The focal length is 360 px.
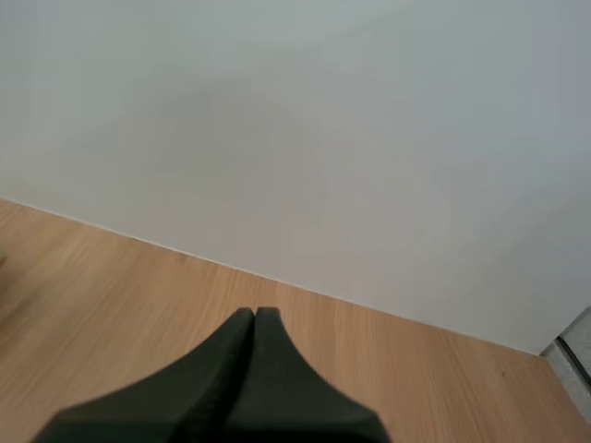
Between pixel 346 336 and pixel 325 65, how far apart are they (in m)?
0.32

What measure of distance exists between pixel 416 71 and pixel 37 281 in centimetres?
44.8

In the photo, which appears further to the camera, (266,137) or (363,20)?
(266,137)

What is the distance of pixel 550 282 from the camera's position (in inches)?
18.38

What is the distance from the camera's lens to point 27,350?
31.7 cm

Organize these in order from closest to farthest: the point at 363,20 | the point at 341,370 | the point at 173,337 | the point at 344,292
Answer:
1. the point at 363,20
2. the point at 173,337
3. the point at 341,370
4. the point at 344,292

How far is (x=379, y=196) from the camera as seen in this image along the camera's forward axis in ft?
1.38

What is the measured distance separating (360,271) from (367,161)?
0.15m

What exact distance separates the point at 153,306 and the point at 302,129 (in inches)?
10.04

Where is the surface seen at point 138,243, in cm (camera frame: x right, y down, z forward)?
(-21.0, 2.4, 47.2)

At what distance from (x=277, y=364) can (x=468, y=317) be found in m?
0.50

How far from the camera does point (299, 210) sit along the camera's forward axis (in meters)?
0.44

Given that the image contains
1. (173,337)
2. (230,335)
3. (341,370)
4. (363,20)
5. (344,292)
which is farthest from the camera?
(344,292)

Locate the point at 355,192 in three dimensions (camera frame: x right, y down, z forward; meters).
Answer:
(0.067, -0.038, 0.421)

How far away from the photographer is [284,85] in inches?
14.35

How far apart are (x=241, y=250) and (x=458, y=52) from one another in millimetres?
331

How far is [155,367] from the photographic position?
338 millimetres

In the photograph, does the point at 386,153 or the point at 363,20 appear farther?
the point at 386,153

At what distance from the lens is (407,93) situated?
0.36 m

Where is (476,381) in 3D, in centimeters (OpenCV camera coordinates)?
(22.7, 19.8, 44.9)

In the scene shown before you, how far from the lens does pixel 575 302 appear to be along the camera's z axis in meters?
0.48

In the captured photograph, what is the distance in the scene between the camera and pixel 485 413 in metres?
0.41

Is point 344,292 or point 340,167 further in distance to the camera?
point 344,292
